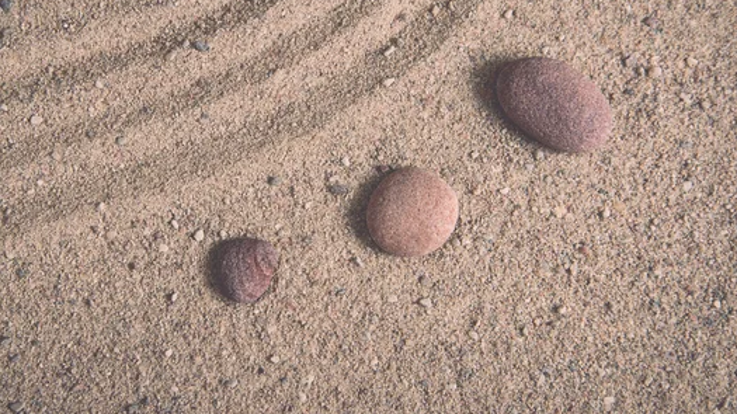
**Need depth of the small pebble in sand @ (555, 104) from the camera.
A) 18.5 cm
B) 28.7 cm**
B

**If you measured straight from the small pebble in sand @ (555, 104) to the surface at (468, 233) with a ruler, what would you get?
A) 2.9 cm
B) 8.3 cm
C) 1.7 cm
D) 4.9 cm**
D

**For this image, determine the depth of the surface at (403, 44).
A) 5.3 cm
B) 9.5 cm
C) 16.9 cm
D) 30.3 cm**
D

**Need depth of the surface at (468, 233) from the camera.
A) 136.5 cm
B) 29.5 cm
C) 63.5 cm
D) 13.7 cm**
B

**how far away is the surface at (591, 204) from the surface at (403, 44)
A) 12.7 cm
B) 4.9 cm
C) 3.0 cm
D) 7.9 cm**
D

